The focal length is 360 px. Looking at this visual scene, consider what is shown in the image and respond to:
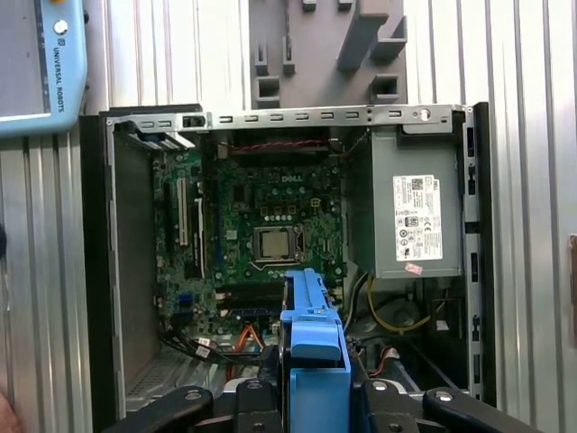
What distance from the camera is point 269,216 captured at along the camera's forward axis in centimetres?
46.1

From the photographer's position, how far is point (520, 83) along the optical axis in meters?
0.48

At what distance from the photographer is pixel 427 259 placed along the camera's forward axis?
12.81 inches

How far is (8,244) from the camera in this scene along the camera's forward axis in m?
0.48

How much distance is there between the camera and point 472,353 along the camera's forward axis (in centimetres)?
31.8

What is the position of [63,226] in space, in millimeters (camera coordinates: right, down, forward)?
(-305, 9, 478)

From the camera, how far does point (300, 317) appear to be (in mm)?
147

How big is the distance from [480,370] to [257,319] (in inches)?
9.89

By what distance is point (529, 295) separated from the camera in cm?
48.5

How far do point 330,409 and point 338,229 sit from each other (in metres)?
0.35

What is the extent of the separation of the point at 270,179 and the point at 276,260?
0.10 metres

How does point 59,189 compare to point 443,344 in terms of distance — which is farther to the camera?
point 59,189

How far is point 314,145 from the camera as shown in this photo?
0.33 m

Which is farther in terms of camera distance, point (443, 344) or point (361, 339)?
point (361, 339)

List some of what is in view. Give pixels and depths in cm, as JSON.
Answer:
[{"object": "teach pendant", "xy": [41, 63], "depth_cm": 44.1}, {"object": "motherboard", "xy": [262, 234], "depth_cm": 46.0}]

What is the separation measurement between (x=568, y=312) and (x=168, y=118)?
563 mm

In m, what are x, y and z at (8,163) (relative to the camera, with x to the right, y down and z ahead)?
(-0.379, -0.077, 0.477)
